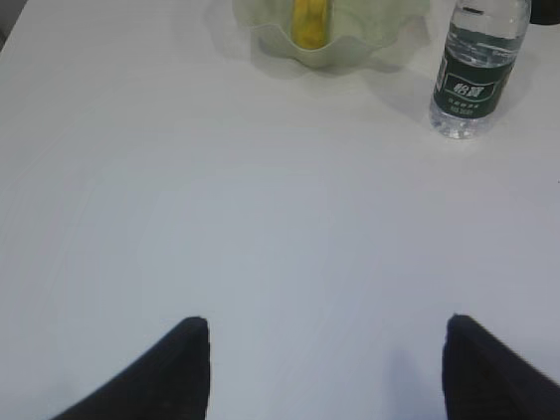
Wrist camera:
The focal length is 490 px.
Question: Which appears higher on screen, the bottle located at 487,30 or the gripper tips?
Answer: the bottle located at 487,30

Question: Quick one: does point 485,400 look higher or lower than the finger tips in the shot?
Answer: lower

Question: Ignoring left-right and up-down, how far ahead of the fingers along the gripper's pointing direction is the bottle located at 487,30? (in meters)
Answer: 0.304

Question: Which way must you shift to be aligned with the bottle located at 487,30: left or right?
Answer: right

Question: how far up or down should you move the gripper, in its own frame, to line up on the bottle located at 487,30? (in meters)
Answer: 0.074 up

